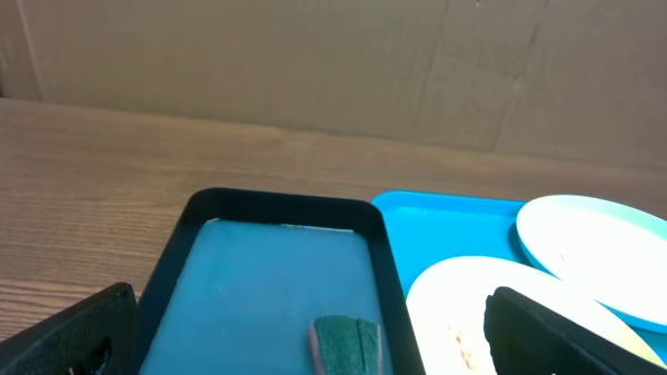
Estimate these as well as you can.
**Question:** What translation, sideways and vertical only, points the jaws at the sponge? Use centimeters.
**Answer:** right by 2.3 cm, then down by 13.5 cm

**Question:** How far do I need to slide sideways to line up with the tray @ (275, 262)? Use centimeters.
**Answer:** left by 3.4 cm

**Question:** Estimate the straight-line distance from the gripper tips to the plate @ (456, 284). Use centimeters.
**Answer:** 26.0 cm

**Question:** If the hand keeps moving straight where it points, how far until the fingertips are level with the tray @ (275, 262)? Use centimeters.
**Answer:** 19.4 cm

